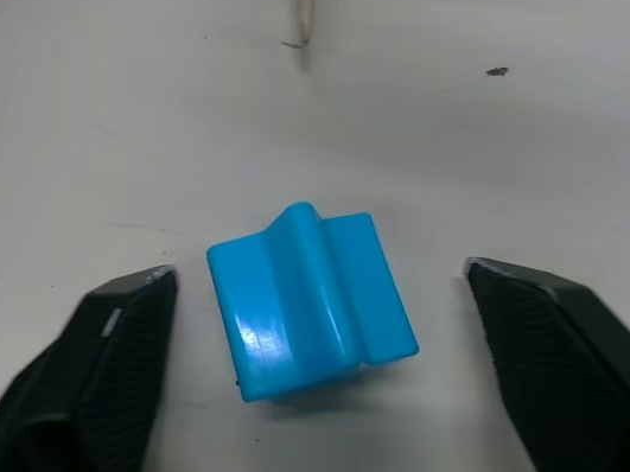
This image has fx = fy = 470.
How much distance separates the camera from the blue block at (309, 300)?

8.1 centimetres

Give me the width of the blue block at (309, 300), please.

3.3 centimetres

